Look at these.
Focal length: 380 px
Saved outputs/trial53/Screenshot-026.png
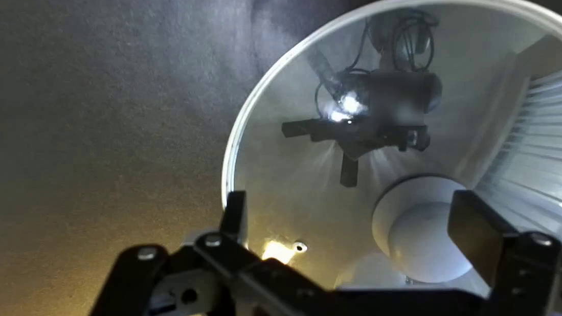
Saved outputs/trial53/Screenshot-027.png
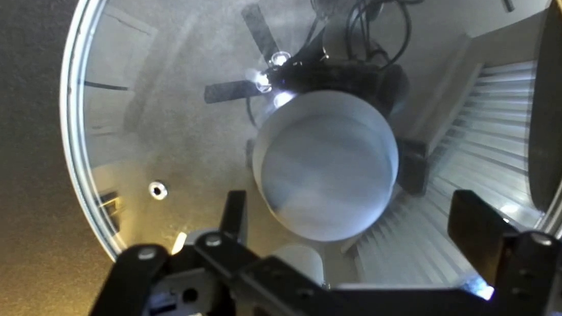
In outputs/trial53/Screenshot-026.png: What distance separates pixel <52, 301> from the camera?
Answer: 34.0 cm.
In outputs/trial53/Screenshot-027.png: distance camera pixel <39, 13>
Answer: 20.5 cm.
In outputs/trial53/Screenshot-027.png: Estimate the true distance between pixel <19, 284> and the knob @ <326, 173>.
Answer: 22.5 cm.
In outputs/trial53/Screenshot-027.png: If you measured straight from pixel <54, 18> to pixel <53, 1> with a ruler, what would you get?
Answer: 0.8 cm.
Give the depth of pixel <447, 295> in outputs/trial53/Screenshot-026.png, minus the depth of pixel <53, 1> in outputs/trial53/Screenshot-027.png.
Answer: -10.8 cm.
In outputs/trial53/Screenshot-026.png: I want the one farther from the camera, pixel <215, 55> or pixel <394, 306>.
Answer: Pixel <215, 55>.
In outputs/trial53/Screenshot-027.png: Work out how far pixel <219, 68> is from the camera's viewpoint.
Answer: 20.2 cm.
